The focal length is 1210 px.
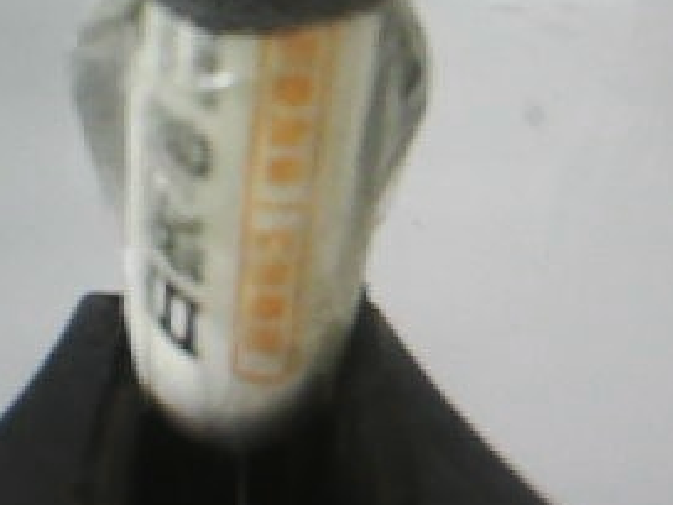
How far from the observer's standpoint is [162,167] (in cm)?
9.2

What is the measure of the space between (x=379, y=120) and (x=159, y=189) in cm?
1.8

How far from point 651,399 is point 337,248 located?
0.17 meters

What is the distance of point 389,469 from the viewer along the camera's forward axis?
0.304ft

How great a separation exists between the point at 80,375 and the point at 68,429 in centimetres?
1.1

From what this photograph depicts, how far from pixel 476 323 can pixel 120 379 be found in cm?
13.1

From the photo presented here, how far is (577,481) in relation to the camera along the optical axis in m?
0.28

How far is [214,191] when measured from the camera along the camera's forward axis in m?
0.09

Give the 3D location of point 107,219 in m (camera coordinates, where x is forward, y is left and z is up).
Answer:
(0.197, 0.037, 0.005)

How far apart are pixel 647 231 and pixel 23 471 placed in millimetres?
147

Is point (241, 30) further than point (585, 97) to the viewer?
No

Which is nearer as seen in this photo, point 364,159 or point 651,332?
point 364,159

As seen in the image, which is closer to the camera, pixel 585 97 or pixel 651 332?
pixel 585 97

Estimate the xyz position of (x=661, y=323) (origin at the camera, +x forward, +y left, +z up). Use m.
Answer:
(0.234, -0.060, -0.012)

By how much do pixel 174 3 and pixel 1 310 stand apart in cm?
14.3

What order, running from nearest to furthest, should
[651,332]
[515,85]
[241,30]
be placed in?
[241,30] < [515,85] < [651,332]

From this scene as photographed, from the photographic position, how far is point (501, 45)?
6.92 inches

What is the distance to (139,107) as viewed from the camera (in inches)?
3.57

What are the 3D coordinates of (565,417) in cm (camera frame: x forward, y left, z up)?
(25.6, -4.6, -3.3)

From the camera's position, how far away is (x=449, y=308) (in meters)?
0.23

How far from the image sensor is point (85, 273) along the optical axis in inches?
8.13

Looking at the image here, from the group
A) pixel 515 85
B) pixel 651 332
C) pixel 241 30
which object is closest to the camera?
pixel 241 30

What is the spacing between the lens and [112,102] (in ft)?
0.31
